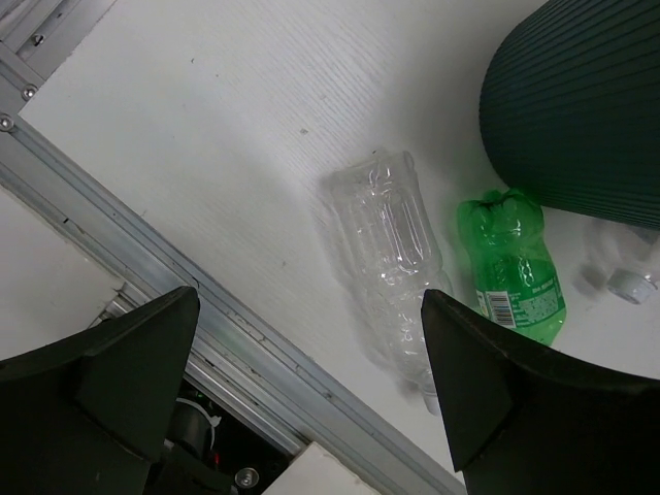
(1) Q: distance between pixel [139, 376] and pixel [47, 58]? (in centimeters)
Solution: Around 29.7 cm.
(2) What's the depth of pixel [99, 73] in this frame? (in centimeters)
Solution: Around 28.4 cm.
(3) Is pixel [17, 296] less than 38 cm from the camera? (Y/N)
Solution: Y.
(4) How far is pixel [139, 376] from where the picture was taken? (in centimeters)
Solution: Around 10.5 cm.
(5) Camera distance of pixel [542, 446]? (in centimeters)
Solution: Around 6.8 cm.
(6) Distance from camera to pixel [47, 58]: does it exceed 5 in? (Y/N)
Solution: Y.
